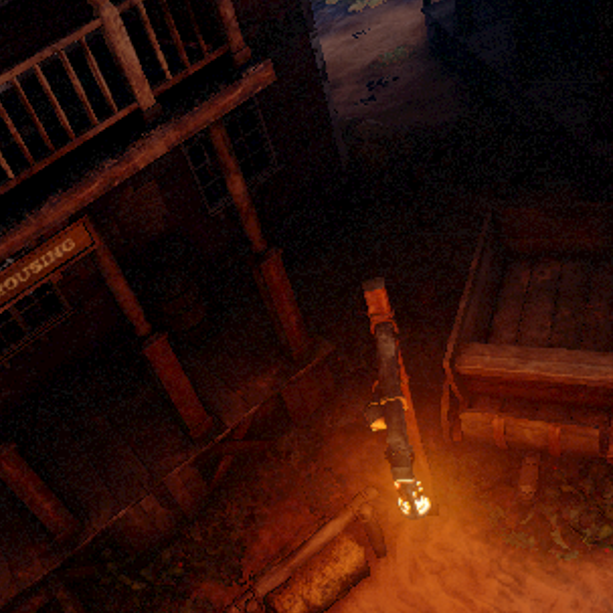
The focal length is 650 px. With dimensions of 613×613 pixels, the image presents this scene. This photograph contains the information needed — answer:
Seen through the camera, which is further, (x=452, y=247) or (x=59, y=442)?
(x=452, y=247)

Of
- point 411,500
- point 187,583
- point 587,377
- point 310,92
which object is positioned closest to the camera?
point 411,500

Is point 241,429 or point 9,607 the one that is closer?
point 9,607

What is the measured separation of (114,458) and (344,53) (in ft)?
45.3

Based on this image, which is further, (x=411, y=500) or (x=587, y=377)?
(x=587, y=377)

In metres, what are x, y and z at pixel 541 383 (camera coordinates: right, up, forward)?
(2.24, -0.78, 7.04)

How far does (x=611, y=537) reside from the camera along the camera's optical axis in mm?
7071

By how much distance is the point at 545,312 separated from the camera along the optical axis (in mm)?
8169

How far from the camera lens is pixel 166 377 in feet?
23.5

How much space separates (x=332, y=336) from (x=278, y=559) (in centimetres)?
356

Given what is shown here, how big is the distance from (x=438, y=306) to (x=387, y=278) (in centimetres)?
121

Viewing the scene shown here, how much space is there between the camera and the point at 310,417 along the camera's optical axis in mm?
8996

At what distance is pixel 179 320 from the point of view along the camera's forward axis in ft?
28.9

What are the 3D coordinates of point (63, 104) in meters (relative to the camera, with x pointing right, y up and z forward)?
(-2.60, 2.16, 6.58)

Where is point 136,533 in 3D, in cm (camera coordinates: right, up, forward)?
(-211, -279, 761)

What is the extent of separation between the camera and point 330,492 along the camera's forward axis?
26.4 ft

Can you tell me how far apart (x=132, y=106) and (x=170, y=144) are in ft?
1.50

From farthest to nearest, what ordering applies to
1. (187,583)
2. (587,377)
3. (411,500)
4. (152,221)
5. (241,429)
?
(152,221), (241,429), (187,583), (587,377), (411,500)

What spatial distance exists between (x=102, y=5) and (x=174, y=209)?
4.84 metres

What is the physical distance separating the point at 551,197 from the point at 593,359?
5.14 meters

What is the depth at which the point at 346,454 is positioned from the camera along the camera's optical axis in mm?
8450

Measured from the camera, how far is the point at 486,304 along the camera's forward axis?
27.1 feet

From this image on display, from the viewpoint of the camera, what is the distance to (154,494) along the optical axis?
24.8 feet
